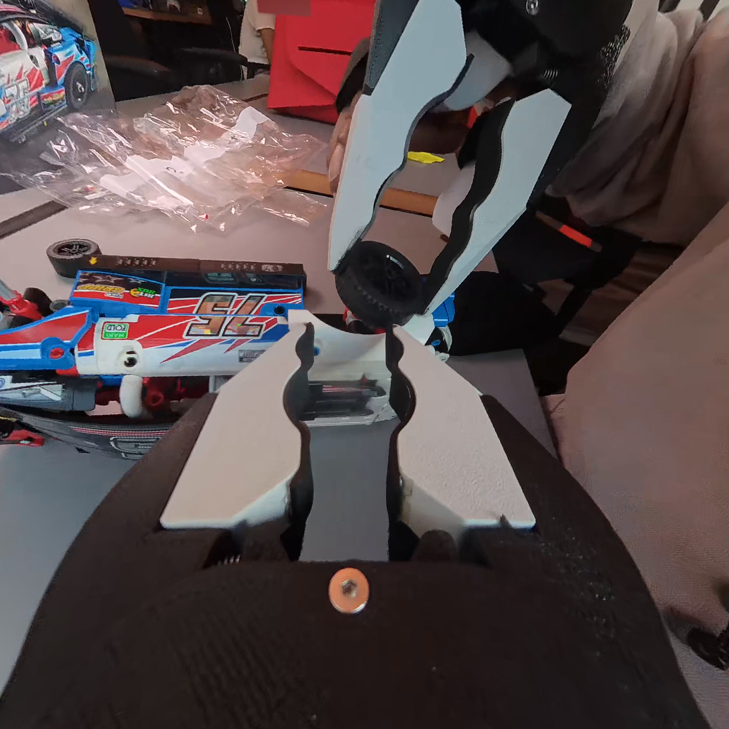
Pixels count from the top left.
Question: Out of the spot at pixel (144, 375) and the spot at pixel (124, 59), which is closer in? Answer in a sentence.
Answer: Measured from the camera, the closer of the spot at pixel (144, 375) and the spot at pixel (124, 59) is the spot at pixel (144, 375).

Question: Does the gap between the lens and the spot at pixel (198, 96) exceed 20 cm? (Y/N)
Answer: Y.

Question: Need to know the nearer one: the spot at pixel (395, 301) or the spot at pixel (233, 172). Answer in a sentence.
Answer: Of the spot at pixel (395, 301) and the spot at pixel (233, 172), the shallower in depth is the spot at pixel (395, 301).

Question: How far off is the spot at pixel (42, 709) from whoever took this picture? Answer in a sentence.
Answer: The camera is separated from the spot at pixel (42, 709) by 4.1 cm.

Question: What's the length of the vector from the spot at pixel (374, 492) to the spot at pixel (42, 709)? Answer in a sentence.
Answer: The estimated distance from the spot at pixel (42, 709) to the spot at pixel (374, 492) is 19.4 cm.

